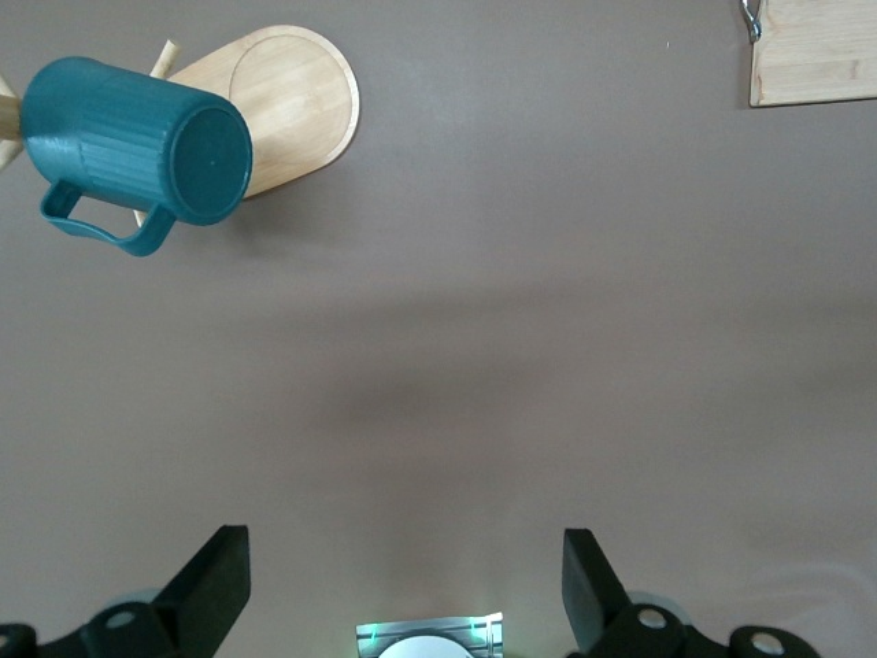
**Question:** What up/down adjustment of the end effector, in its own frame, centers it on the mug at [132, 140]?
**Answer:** Up 0.155m

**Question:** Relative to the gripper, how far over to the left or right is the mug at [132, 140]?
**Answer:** Left 0.156m

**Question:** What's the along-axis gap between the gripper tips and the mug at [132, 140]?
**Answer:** 0.132m

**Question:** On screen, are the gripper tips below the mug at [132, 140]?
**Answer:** Yes

